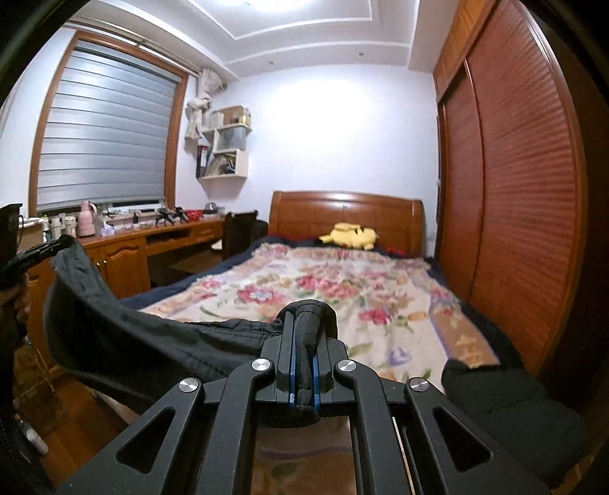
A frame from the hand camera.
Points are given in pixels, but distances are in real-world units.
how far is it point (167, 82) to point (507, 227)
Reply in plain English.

The vector from point (167, 82) to point (507, 227) has a length of 272 cm.

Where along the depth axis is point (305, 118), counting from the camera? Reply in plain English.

The distance from the camera to point (305, 118) is 216 cm.

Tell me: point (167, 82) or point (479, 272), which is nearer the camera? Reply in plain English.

Of point (167, 82) and point (479, 272), nearest the camera position is point (479, 272).

